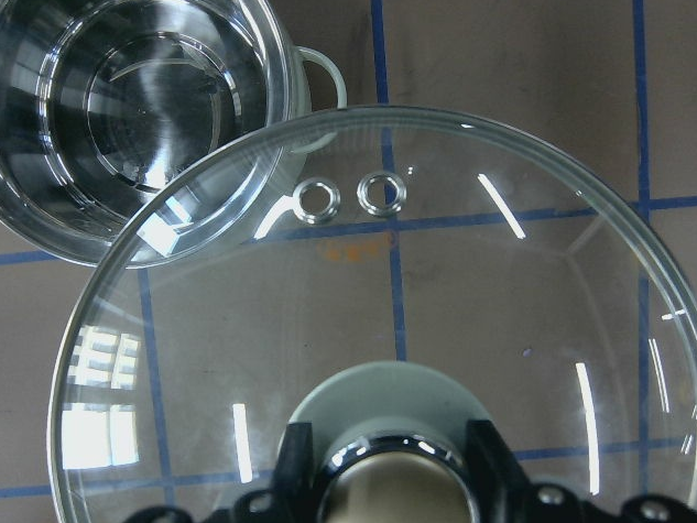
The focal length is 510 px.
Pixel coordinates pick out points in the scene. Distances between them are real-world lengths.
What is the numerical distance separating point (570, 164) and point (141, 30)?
1.241 ft

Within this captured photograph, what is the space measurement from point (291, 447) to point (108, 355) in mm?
106

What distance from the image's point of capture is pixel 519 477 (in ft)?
0.392

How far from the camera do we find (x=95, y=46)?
41.9 centimetres

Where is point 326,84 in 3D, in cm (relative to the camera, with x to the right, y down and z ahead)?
(-2.0, -16.1, 46.2)

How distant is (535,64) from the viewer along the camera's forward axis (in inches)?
18.04

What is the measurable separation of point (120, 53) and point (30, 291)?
244 millimetres

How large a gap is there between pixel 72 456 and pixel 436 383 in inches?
5.67

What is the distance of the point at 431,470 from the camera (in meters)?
0.125

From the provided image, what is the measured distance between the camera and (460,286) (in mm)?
462

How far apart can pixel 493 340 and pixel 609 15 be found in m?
0.311

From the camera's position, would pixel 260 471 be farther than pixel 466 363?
No

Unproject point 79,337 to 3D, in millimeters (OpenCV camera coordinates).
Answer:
(-105, 30, 200)

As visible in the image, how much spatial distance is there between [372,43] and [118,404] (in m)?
0.378

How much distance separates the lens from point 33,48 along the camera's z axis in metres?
0.389

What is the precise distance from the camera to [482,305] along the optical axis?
1.493 feet

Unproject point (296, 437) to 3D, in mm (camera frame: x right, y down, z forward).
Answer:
(-15, 50, 144)

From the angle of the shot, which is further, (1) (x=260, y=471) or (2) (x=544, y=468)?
(2) (x=544, y=468)

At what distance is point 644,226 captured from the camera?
0.177 m

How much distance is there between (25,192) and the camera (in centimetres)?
37.3

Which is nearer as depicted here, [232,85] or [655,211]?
[232,85]

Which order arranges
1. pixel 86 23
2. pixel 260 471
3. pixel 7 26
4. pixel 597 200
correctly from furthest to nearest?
1. pixel 86 23
2. pixel 7 26
3. pixel 260 471
4. pixel 597 200

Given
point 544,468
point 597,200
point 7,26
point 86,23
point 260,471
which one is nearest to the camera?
point 597,200
